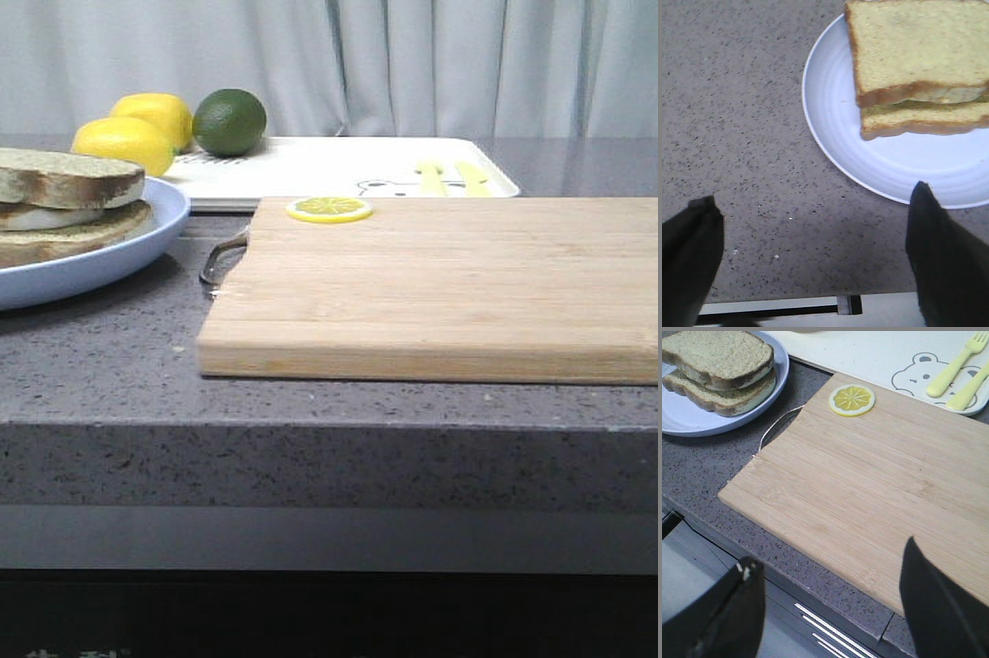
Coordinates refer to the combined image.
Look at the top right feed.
The bread located at (931, 48) lies at roughly 273 millimeters from the camera.
The camera sees the plate located at (911, 163) at a depth of 296 millimeters.
Point (965, 218) lies at roughly 282 millimeters from the camera.
Straight-line distance, the bread located at (931, 48) to the plate located at (911, 163): 98 millimeters.
